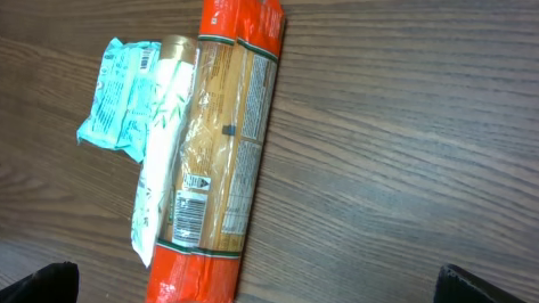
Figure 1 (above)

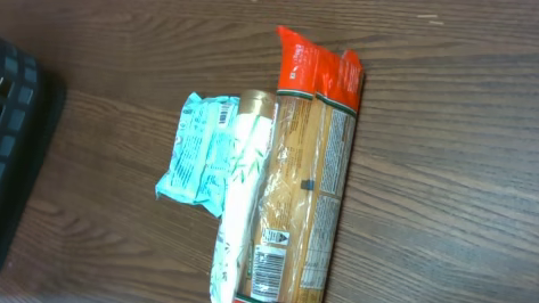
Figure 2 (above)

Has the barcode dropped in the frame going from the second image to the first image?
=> no
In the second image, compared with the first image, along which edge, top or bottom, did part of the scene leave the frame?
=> bottom
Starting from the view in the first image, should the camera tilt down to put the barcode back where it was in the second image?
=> no
